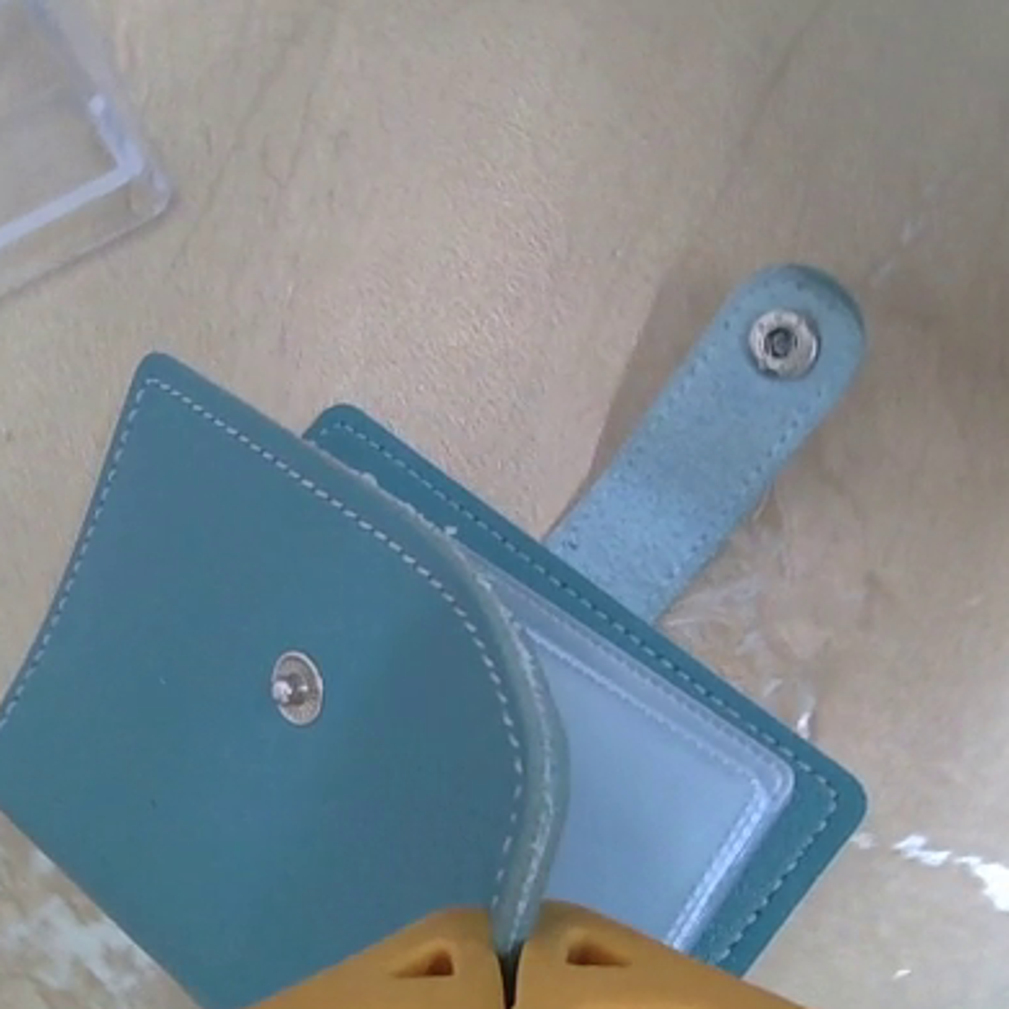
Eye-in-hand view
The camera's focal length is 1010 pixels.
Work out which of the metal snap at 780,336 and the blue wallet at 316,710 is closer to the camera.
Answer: the blue wallet
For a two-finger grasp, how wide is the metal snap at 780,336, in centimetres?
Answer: 1.1 centimetres or so.
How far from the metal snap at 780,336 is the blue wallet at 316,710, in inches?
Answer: I'd say 3.7 inches.
